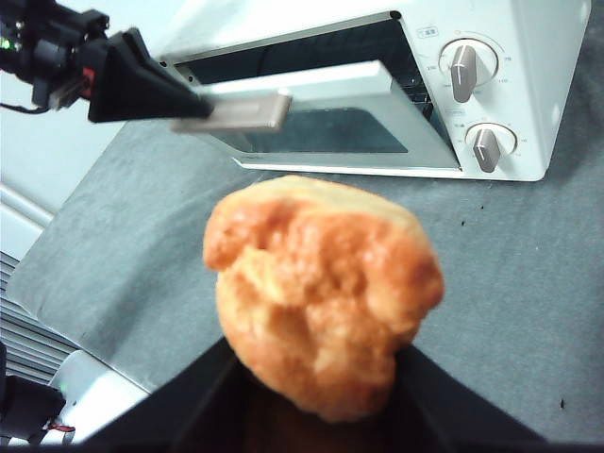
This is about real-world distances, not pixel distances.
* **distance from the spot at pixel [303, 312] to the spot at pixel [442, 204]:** 355 mm
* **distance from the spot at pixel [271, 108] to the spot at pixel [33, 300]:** 600 mm
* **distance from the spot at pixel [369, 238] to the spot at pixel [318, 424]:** 39 mm
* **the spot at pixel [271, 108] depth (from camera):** 343 mm
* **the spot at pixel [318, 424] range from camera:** 87 mm
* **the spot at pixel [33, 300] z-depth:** 706 mm
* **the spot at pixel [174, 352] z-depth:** 480 mm
